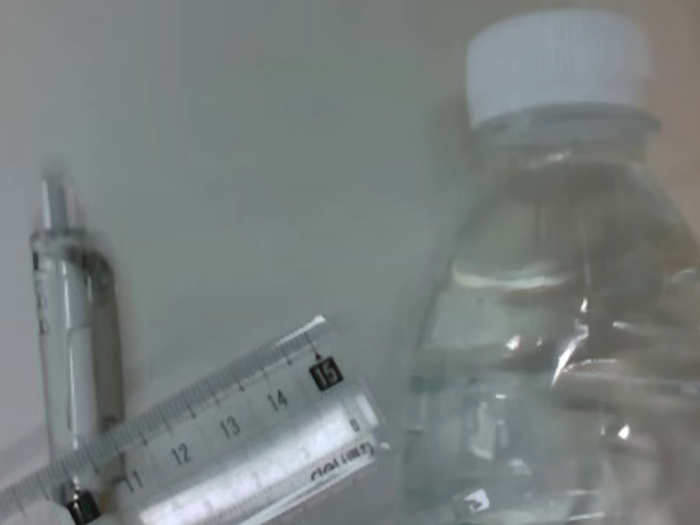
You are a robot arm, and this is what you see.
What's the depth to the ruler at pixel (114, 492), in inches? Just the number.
7.2
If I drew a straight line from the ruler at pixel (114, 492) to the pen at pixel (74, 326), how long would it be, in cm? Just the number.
3.1
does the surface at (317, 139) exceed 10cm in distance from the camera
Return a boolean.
True
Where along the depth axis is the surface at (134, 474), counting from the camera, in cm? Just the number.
18.4
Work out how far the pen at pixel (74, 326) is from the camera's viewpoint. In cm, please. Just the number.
18.4
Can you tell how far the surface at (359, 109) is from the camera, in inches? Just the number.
7.9
